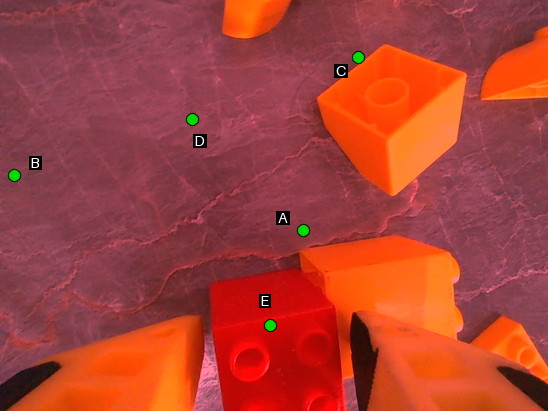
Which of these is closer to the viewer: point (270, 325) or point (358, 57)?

point (270, 325)

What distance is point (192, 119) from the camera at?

112mm

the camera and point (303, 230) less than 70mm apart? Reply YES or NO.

NO

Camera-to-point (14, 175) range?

104mm

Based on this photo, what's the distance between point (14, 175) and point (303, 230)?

95mm

